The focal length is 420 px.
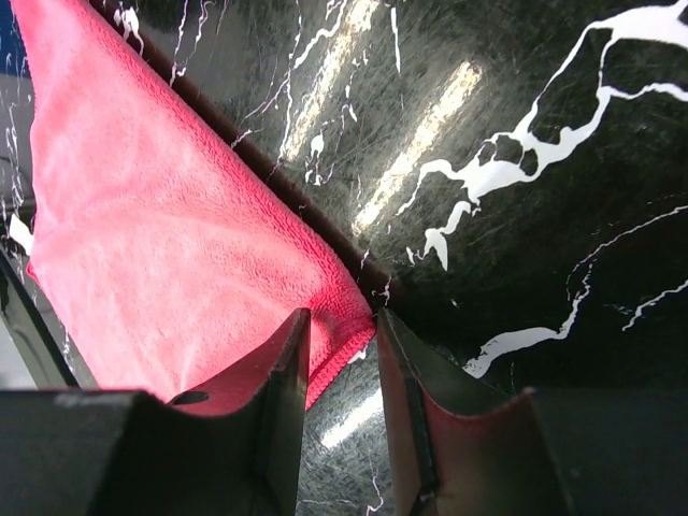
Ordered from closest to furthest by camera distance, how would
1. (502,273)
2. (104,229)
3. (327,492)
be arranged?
(502,273) → (327,492) → (104,229)

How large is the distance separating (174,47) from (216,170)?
2.61 inches

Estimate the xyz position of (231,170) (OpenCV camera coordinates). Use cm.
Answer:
(-4.7, -3.7, 17.1)

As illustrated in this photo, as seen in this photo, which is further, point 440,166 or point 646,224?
point 440,166

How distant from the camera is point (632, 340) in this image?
0.343 feet

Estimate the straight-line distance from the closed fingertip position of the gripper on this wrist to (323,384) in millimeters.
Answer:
39

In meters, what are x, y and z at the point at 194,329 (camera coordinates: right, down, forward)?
(-0.085, 0.037, 0.232)

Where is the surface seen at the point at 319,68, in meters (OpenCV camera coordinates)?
(-0.010, -0.066, 0.142)

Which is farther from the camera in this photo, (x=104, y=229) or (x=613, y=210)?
(x=104, y=229)

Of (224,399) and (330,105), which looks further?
(330,105)

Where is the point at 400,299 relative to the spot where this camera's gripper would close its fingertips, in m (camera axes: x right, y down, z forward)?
(0.020, -0.007, -0.003)

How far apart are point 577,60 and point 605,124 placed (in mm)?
16

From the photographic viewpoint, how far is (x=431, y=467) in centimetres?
6.2

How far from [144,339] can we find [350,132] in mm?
215

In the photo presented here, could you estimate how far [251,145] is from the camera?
0.571 ft

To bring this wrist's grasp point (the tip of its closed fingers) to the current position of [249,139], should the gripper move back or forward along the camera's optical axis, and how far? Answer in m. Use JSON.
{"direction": "forward", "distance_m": 0.024}

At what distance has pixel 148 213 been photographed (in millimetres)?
221

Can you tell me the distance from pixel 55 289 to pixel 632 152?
42.5 cm

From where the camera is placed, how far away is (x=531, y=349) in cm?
12.2

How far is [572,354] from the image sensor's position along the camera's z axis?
115 millimetres

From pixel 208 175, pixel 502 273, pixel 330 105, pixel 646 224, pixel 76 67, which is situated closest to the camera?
pixel 646 224

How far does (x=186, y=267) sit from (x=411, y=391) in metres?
0.170

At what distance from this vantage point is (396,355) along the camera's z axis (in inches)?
3.93

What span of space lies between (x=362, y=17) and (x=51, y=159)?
27.6 cm

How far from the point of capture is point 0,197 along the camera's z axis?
445 mm

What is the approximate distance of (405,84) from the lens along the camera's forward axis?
4.91 inches

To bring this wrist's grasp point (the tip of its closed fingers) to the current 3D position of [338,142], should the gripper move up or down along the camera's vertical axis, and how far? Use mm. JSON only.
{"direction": "up", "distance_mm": 61}
